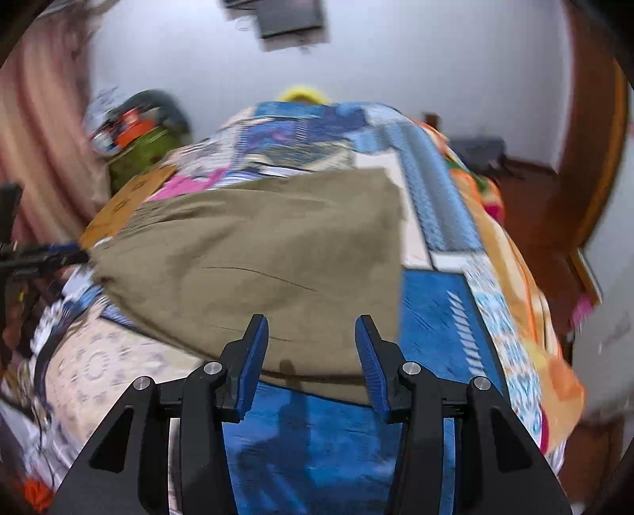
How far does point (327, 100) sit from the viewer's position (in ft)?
4.318

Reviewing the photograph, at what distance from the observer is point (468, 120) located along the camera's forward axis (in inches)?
47.72

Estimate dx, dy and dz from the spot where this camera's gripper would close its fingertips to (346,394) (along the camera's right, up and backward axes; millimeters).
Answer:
(24, -53, -20)

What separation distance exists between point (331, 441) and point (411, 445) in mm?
107

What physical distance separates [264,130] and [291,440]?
30.45 inches

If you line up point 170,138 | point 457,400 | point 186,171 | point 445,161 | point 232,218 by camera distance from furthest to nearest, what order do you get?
point 170,138 > point 186,171 > point 445,161 > point 232,218 > point 457,400

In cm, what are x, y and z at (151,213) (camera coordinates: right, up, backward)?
(-22.8, 7.1, -29.5)

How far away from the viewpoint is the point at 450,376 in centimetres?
15.6

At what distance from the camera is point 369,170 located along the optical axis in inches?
14.10

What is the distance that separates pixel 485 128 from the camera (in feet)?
3.981

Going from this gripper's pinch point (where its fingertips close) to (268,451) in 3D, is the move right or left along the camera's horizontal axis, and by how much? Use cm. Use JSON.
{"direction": "left", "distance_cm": 2.6}

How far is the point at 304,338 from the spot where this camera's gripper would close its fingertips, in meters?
0.054

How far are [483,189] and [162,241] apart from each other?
1.575 ft

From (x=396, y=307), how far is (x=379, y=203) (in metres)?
0.157

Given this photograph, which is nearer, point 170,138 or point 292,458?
point 292,458

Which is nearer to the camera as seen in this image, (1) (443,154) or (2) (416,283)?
(2) (416,283)

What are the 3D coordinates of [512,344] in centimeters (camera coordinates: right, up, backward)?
(18.5, -7.4, -15.7)

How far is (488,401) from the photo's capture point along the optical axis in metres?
0.052

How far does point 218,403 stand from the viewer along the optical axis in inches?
2.48

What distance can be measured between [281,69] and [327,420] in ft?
5.542

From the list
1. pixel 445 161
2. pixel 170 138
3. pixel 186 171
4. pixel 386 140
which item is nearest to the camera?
pixel 445 161

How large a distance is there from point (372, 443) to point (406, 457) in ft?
0.366

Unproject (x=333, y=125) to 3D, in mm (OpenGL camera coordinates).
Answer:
(65, 373, -592)

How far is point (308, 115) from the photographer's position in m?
0.715

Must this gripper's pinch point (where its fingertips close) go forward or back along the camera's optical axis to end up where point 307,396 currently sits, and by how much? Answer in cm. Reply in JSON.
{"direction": "forward", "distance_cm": 2.2}

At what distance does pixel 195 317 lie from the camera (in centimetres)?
17.9

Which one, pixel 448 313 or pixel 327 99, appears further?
pixel 327 99
